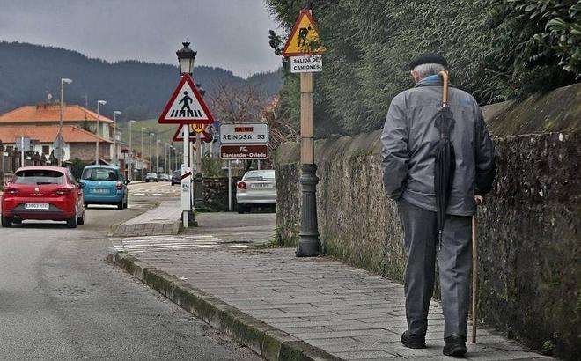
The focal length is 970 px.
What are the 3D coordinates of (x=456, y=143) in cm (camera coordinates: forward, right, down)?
(582, 100, -23)

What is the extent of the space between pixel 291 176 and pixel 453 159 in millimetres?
9339

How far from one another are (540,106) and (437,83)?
0.88m

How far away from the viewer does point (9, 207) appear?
2305 centimetres

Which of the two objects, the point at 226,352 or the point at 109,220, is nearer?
the point at 226,352

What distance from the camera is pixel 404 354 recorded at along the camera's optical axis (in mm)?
5910

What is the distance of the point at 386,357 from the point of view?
5.84 m

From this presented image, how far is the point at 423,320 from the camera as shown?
6094 millimetres

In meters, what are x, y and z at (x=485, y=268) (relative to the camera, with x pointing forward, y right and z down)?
(7.05, 1.42, 0.64)

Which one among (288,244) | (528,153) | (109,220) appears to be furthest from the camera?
(109,220)

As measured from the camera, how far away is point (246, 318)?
752 cm

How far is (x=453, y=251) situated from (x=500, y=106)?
2.02 m

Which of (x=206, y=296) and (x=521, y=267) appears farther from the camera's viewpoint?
(x=206, y=296)

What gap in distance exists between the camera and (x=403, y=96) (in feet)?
19.7

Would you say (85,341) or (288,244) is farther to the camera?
(288,244)

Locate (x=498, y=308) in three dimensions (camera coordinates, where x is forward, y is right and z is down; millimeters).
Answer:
(6734, 1451, 893)

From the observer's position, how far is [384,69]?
994 cm

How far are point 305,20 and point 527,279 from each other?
698 centimetres

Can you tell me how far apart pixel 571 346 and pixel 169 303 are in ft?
16.5

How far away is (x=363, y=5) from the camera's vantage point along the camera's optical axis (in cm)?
1073

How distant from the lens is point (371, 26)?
1046cm

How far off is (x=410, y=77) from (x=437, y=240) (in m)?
3.62

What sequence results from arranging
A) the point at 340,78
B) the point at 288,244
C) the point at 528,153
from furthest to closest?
the point at 288,244 > the point at 340,78 > the point at 528,153
